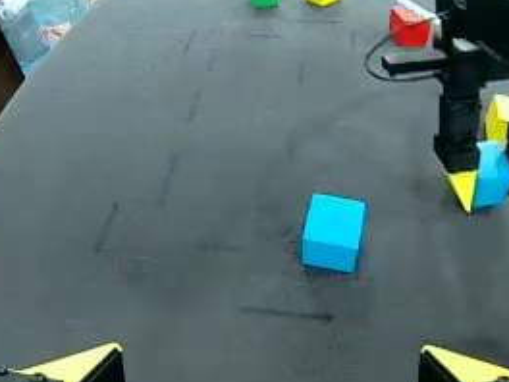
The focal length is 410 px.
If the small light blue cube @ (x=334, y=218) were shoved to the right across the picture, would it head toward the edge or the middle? the edge
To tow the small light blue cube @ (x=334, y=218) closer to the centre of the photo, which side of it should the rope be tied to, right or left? left
